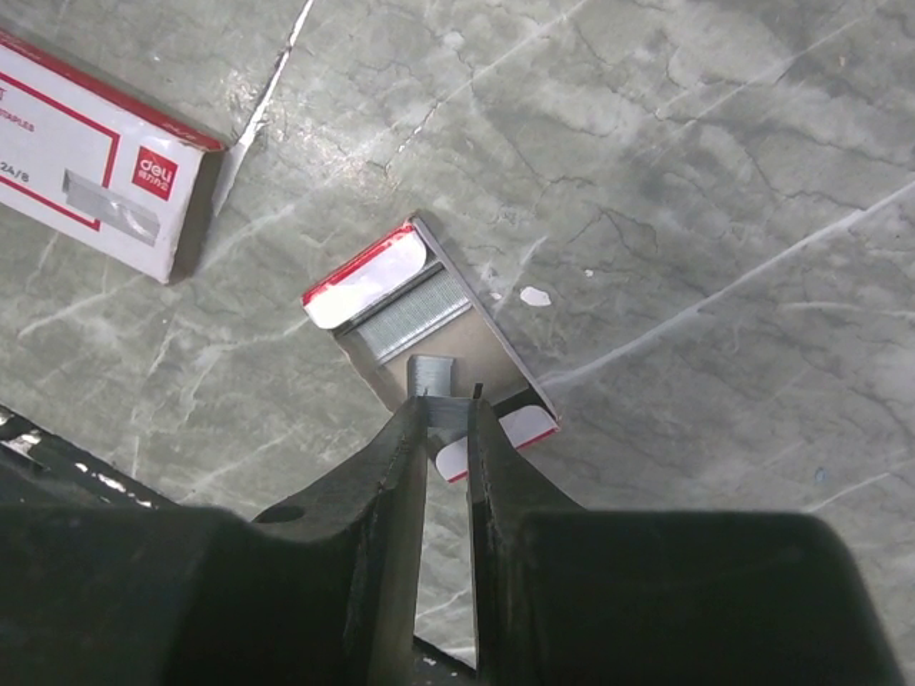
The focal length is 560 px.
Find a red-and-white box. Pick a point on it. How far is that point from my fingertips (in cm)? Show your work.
Where the fingertips would meet: pixel (448, 409), depth ≈ 14.9 cm
Red-and-white box: pixel (103, 167), depth ≈ 13.8 cm
Ahead = object depth − fingertip depth = 13.8 − 14.9 = -1.1 cm
Right of the fingertips ≈ -8.5 cm
Down from the fingertips ≈ -6.1 cm
Straight-line distance = √(ahead² + right² + down²) = √((-1.1)² + (-8.5)² + (-6.1)²) = 10.5 cm
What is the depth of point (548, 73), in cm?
12.9
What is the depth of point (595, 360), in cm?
15.6
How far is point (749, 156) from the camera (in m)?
0.131
